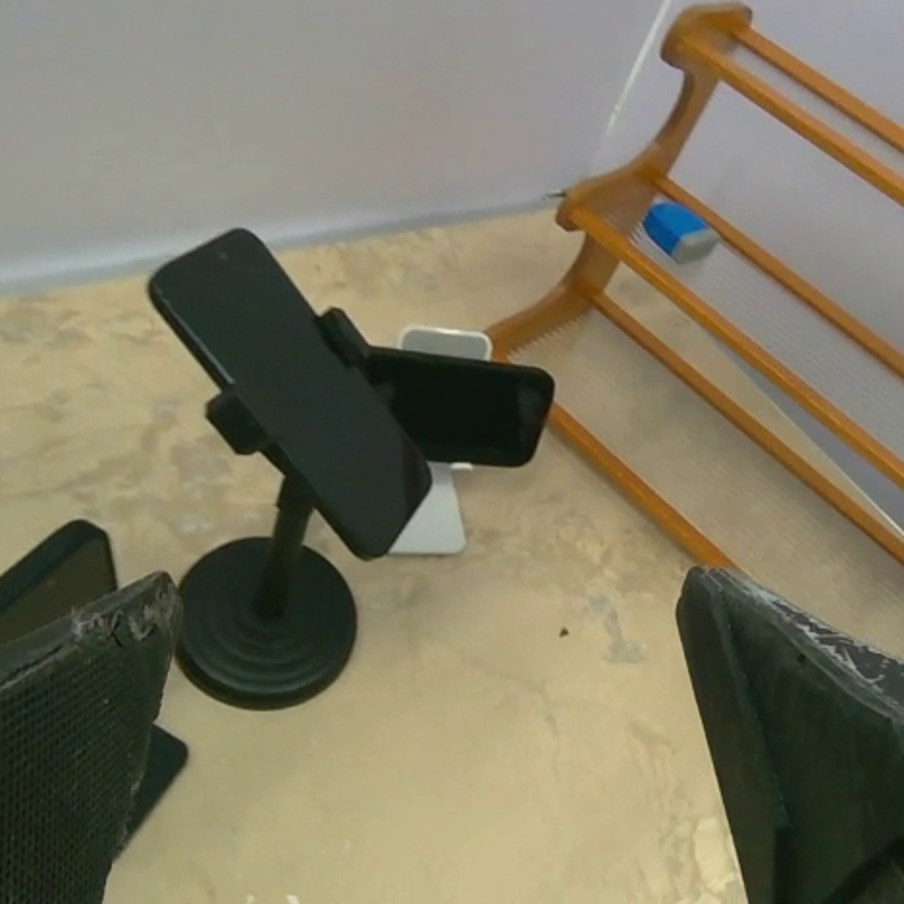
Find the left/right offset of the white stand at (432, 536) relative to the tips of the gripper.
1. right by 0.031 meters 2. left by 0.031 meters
2. left by 0.031 meters
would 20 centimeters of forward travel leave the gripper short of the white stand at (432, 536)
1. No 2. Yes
2. Yes
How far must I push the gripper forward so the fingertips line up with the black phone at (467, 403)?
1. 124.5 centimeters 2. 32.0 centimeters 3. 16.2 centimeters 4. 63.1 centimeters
2. 32.0 centimeters
